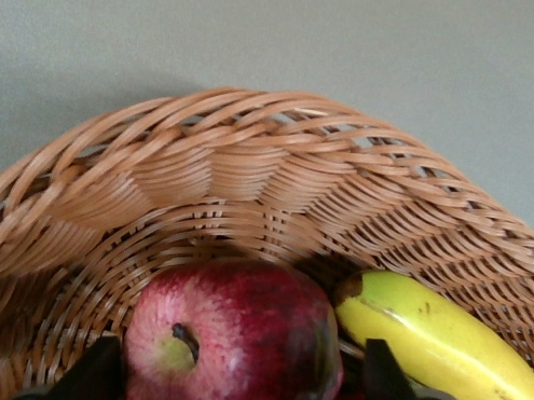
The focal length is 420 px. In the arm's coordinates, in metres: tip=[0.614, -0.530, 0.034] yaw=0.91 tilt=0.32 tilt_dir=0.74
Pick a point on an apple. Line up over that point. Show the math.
Apple: at (233, 356)
Going straight down, the gripper lands at: (242, 363)
Offset right in the image: about -0.012 m
Offset up in the image: about 0.025 m
Image right, in the arm's axes = (cos(yaw), sin(yaw)) = (cos(0.91), sin(0.91)) = (0.614, 0.790)
Image up, in the arm's axes = (-sin(yaw), cos(yaw)) = (-0.790, 0.614)
Move = offset right * image right + offset up * image up = -0.012 * (0.614, 0.790) + 0.025 * (-0.790, 0.614) = (-0.027, 0.006) m
New position = tip + move = (0.614, -0.530) + (-0.027, 0.006) = (0.587, -0.524) m
Length of the move = sqrt((-0.027)^2 + 0.006^2) = 0.028 m
Already lined up (within 0.02 m)? 0.028 >= 0.02, so no
